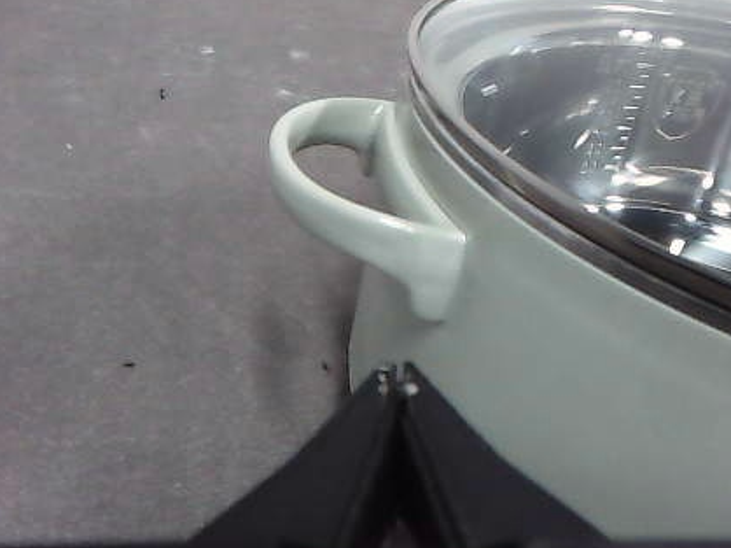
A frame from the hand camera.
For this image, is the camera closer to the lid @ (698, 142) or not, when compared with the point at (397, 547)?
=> no
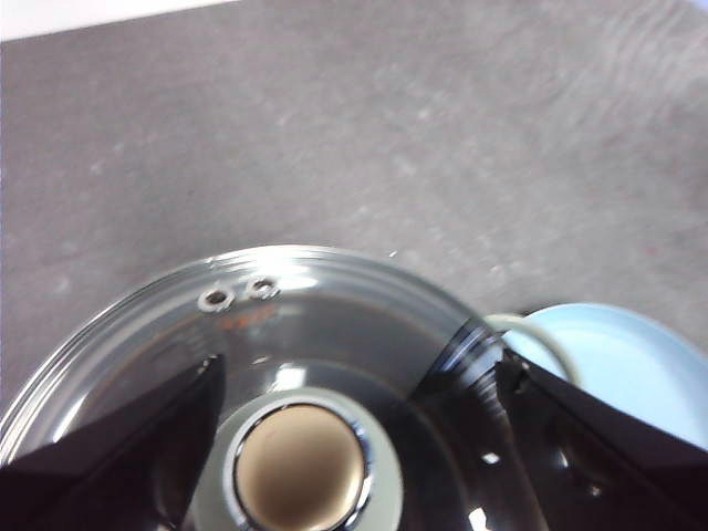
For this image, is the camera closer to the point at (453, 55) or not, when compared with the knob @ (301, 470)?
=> no
